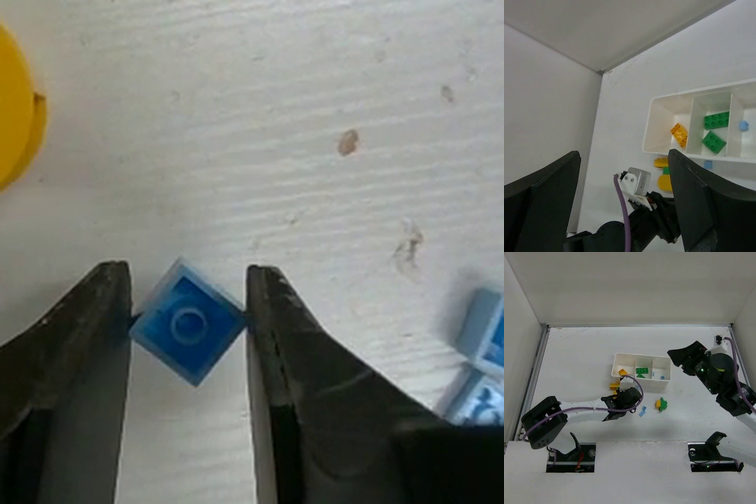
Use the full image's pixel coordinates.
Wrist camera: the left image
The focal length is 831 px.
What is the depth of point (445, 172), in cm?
18.2
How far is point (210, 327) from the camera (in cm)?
14.4
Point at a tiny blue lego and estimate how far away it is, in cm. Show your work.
Location: (187, 318)
Endpoints: (148, 294), (222, 353)
Apparent span = sqrt((222 - 148)^2 + (353 - 294)^2) = 95 px
Physical span ≈ 1.7 cm
Distance = focal length * physical span / apparent span = 831 * 1.7 / 95 = 14.9 cm
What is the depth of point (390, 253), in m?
0.181
